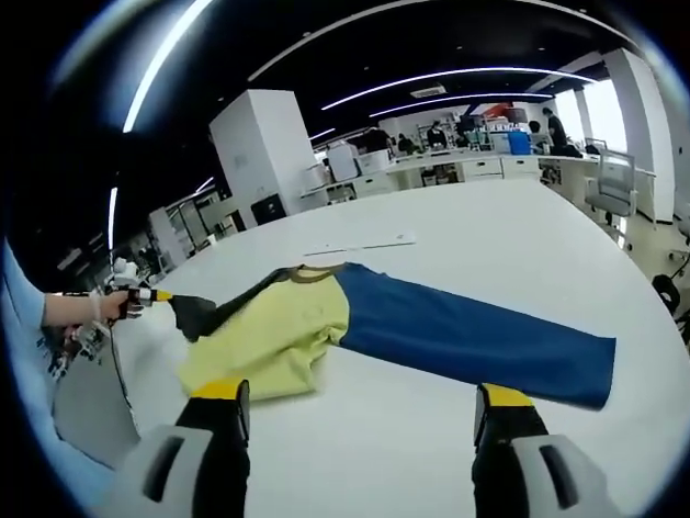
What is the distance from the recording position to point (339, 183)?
8.157 ft

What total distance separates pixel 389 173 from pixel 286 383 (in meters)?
2.330

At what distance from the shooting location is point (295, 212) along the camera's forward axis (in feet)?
9.493

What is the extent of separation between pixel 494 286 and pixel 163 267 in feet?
18.063

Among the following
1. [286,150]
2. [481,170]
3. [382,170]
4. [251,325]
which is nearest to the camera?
[251,325]

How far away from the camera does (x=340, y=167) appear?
2.415 metres

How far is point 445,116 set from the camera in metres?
5.003

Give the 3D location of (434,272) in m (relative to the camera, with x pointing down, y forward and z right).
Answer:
(0.020, 0.341, 0.140)

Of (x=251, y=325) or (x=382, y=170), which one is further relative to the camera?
(x=382, y=170)

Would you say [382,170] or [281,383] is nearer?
[281,383]

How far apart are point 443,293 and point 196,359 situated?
15.26 inches

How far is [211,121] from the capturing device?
104.85 inches

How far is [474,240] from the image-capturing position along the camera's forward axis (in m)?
0.390

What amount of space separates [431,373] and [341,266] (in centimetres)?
29.4

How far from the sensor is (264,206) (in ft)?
8.760

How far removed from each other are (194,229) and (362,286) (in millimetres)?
6436

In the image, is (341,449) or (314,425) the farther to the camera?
(314,425)

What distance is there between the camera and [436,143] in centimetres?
487.3

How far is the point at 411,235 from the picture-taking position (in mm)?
503

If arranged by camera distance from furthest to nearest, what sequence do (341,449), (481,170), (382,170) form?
(382,170) → (481,170) → (341,449)

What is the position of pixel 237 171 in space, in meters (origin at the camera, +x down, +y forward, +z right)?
(-1.252, 2.862, -1.523)

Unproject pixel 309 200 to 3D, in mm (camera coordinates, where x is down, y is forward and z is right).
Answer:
(-813, 3105, -487)

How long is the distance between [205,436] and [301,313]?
0.991ft
